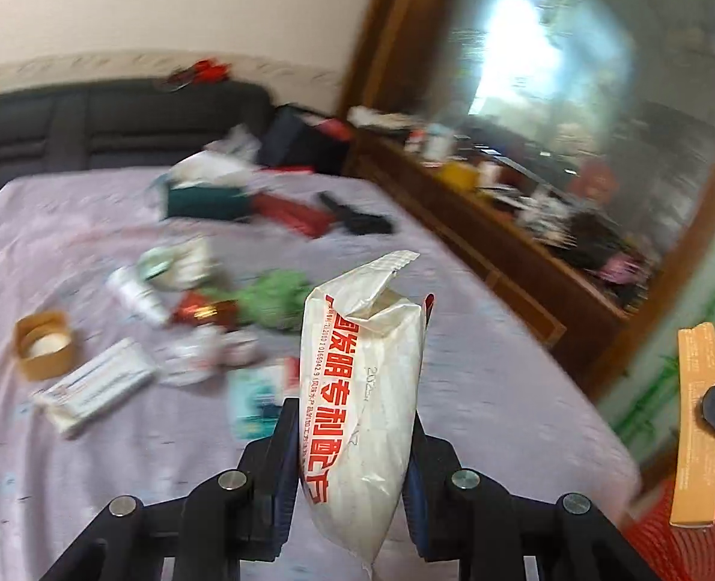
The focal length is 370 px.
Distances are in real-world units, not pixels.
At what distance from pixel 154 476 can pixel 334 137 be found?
136.4cm

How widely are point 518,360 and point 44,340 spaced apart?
1.967ft

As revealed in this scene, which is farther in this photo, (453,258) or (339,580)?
(453,258)

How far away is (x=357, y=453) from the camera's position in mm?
94

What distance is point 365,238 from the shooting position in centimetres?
66.6

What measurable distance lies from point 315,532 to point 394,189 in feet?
3.457

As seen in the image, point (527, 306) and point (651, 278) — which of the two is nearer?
point (651, 278)

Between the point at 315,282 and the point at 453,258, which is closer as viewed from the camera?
the point at 315,282

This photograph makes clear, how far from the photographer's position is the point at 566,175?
79.9cm

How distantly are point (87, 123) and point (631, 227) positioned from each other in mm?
1796

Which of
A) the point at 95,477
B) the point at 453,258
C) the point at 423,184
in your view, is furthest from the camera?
the point at 423,184

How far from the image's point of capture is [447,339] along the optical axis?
487 millimetres

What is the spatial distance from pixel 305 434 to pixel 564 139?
3.235 feet

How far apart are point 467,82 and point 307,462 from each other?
1.271m

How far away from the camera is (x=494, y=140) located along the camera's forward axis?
99.0cm

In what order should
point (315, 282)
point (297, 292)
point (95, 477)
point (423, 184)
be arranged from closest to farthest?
point (95, 477) → point (297, 292) → point (315, 282) → point (423, 184)

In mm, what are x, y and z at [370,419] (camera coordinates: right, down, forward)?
(4, 35, 98)

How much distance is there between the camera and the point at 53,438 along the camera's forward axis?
0.207 m

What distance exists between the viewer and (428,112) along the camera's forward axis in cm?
123.0

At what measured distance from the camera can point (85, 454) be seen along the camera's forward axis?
21.2cm

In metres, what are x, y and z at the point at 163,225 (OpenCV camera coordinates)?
(-0.277, -0.098, 0.474)

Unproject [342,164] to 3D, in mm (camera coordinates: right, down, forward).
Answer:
(-61, -516, 1459)
